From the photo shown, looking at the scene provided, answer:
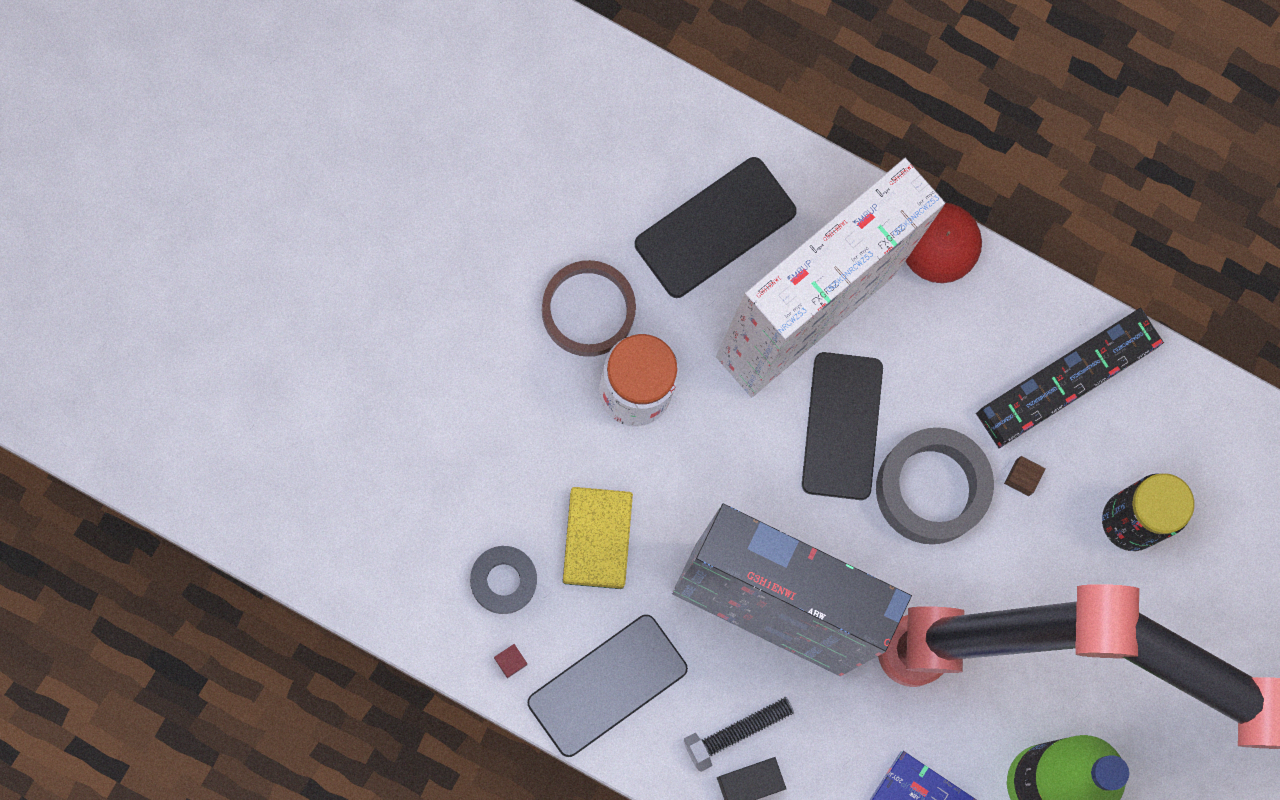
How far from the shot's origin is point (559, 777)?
340.0 centimetres

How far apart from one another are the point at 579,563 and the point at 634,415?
0.153m

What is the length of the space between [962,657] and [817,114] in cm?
110.4

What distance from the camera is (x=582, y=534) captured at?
2.784 metres

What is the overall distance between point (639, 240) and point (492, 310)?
16.1 cm

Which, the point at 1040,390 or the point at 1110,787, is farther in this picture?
the point at 1040,390

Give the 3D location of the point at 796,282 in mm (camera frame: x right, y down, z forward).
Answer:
(138, -103, 2538)

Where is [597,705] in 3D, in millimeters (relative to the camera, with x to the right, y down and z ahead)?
(-41, 295, 2781)

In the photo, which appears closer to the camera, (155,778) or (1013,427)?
(1013,427)

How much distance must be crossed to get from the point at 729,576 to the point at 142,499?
63.7 cm

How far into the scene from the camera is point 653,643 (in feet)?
9.166

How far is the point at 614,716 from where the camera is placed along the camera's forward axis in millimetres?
2780

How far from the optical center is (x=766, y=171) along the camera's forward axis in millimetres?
2876

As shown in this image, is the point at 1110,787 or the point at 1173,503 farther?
the point at 1173,503

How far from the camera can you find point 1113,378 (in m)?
2.870

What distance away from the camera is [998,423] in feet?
9.243

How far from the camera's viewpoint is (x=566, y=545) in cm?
278.4
